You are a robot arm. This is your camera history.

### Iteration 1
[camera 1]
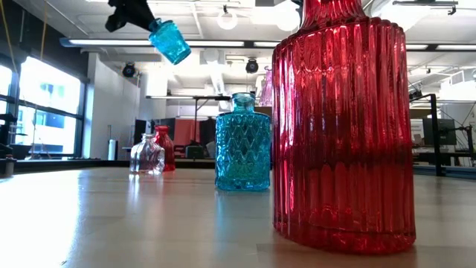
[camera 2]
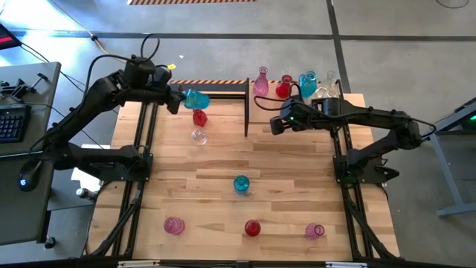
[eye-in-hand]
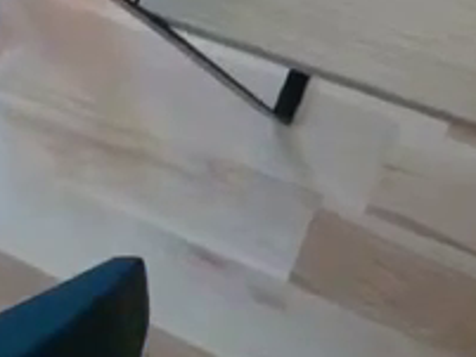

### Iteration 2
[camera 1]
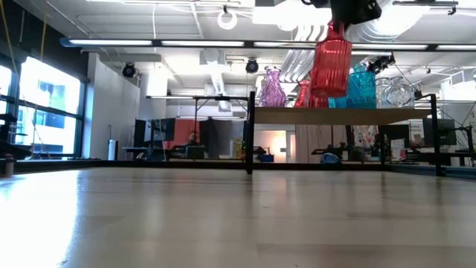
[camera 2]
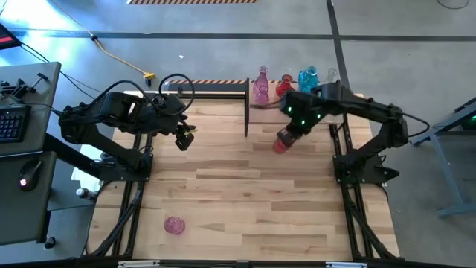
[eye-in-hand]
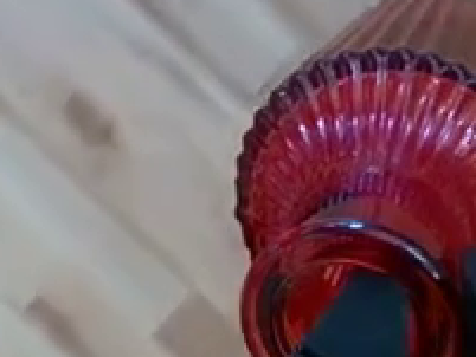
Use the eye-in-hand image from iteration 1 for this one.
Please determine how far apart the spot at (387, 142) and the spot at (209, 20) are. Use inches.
5.9
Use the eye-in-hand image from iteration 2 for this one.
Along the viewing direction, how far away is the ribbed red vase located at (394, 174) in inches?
4.5
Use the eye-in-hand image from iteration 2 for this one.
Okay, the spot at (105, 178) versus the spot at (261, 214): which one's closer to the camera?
spot at (261, 214)
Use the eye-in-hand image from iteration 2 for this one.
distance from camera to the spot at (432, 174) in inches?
4.5
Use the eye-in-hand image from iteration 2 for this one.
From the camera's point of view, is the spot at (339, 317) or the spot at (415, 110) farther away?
spot at (415, 110)
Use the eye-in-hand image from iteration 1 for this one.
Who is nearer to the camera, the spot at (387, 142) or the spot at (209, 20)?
spot at (209, 20)
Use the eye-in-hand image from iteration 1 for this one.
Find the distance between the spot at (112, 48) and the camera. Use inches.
16.5
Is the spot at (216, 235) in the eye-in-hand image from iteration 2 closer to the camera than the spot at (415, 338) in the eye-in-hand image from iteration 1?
No.
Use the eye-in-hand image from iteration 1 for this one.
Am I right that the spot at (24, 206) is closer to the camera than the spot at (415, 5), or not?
No.
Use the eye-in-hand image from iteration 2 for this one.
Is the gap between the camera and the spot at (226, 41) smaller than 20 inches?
Yes.
